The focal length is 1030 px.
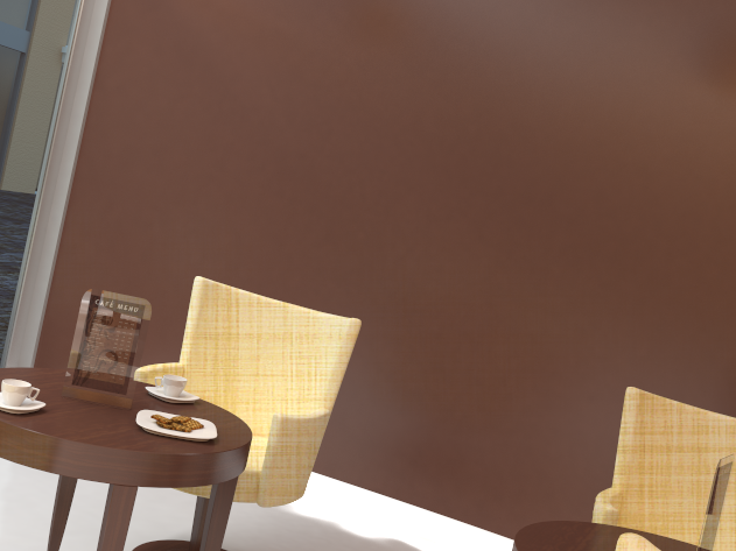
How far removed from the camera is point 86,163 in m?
5.51

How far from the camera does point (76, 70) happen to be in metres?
5.46

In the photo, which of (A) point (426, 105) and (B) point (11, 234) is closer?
(A) point (426, 105)

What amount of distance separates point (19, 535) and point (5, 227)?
198 centimetres

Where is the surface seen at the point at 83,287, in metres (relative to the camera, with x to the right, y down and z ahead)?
(-1.52, 0.06, 5.52)

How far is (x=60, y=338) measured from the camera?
556cm

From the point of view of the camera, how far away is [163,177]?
5375mm

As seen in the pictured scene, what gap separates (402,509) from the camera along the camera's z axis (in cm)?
504

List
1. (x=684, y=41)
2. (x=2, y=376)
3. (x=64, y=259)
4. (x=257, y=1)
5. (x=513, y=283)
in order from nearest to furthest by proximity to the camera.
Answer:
(x=2, y=376)
(x=684, y=41)
(x=513, y=283)
(x=257, y=1)
(x=64, y=259)

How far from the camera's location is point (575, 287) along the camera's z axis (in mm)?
4636

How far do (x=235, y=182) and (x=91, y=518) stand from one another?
1.89m

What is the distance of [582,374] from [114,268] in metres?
2.48

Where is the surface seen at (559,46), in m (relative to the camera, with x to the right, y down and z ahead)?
(0.87, -1.05, 4.69)

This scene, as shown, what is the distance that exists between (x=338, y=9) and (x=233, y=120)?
30.5 inches

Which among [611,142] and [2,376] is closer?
[2,376]

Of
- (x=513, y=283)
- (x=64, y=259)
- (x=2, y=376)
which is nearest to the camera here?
(x=2, y=376)

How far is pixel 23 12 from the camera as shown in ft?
16.3

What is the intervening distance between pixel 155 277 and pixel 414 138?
156 centimetres

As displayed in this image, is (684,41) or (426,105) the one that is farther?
(426,105)

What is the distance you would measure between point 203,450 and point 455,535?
7.79 feet

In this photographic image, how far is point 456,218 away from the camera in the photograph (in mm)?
4858

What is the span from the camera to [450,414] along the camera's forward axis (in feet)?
15.9

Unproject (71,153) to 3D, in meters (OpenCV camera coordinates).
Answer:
(-1.59, -0.66, 5.51)
